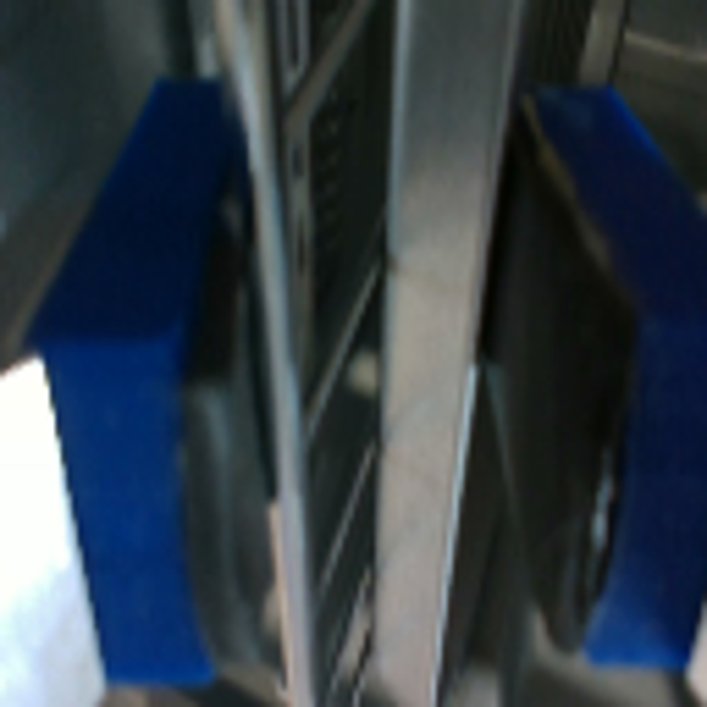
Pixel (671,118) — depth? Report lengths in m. About 0.261 m.
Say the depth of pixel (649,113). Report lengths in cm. About 26.3 cm.
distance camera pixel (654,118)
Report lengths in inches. About 10.3 in.
